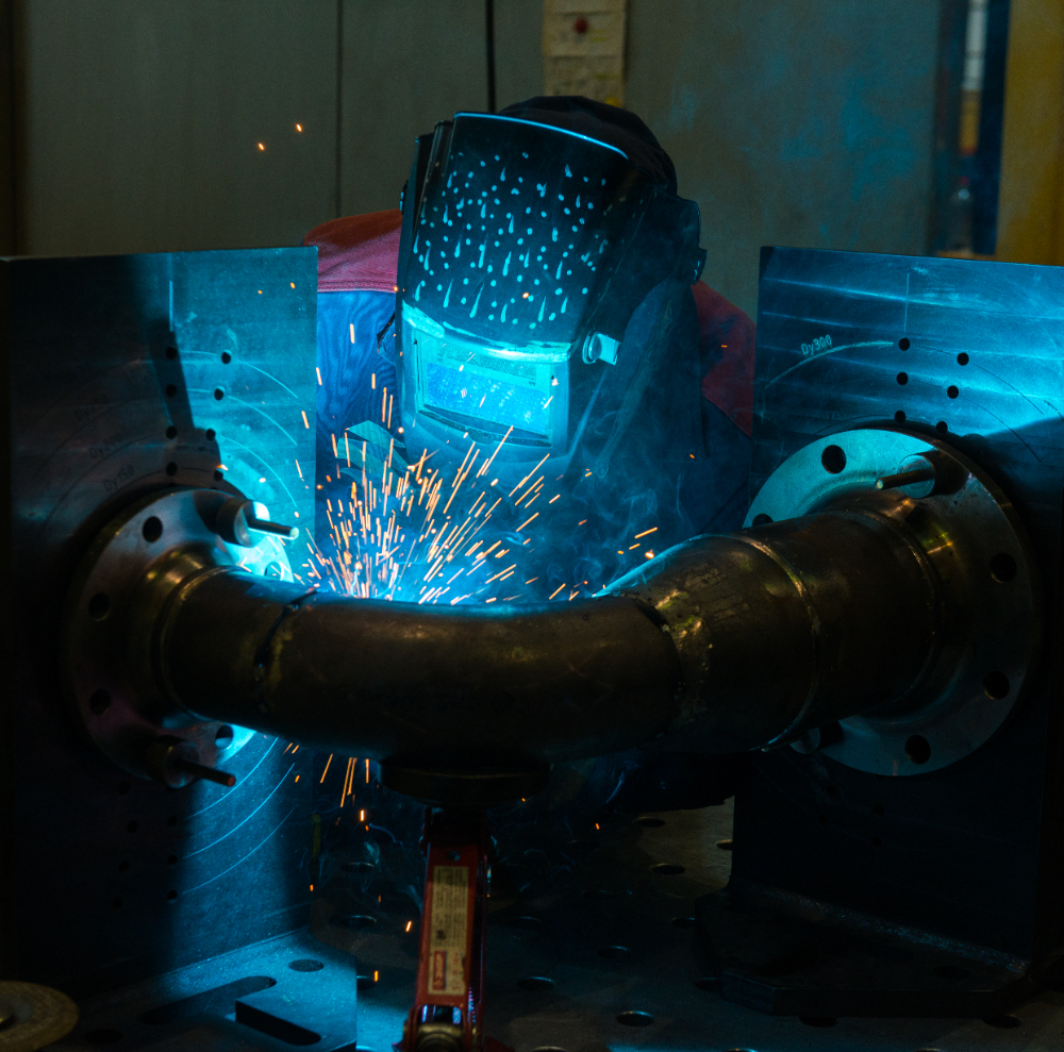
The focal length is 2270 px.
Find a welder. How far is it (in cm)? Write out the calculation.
Pixel: (545, 357)
Opposite edges: (460, 118), (699, 804)
Size in pixels = √((699 − 460)² + (804 − 118)²) = 726 px
Actual size ≈ 64.1 cm
Depth = focal length × actual size ÷ size in pixels = 2270 × 64.1 ÷ 726 = 200.4 cm
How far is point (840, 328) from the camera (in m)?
1.895
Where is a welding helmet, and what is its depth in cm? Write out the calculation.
Pixel: (527, 278)
Opposite edges: (447, 456), (597, 105)
Size in pixels = √((597 − 447)² + (456 − 105)²) = 382 px
Actual size ≈ 32.9 cm
Depth = focal length × actual size ÷ size in pixels = 2270 × 32.9 ÷ 382 = 195.5 cm
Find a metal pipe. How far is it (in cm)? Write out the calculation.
Pixel: (575, 658)
Opposite edges: (160, 685), (936, 621)
Size in pixels = √((936 − 160)² + (685 − 621)²) = 779 px
Actual size ≈ 56.5 cm
Depth = focal length × actual size ÷ size in pixels = 2270 × 56.5 ÷ 779 = 164.6 cm
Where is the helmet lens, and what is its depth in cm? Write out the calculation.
Pixel: (483, 387)
Opposite edges: (417, 363), (551, 414)
Size in pixels = √((551 − 417)² + (414 − 363)²) = 143 px
Actual size ≈ 12.4 cm
Depth = focal length × actual size ÷ size in pixels = 2270 × 12.4 ÷ 143 = 196.8 cm
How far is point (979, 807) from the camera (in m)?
1.825
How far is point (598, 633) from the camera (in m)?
1.607
